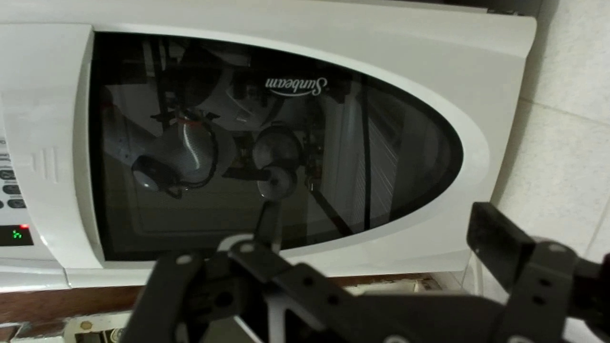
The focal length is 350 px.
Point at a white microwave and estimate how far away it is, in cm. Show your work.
Pixel: (202, 110)
Opposite edges: (6, 143), (506, 143)
Apparent size = 506 - 6 = 500 px
True size ~ 38.3 cm
Distance from the camera = focal length * true size / apparent size = 350 * 38.3 / 500 = 26.8 cm
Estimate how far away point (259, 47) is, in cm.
26.7
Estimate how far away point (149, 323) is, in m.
0.082
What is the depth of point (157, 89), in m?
0.265
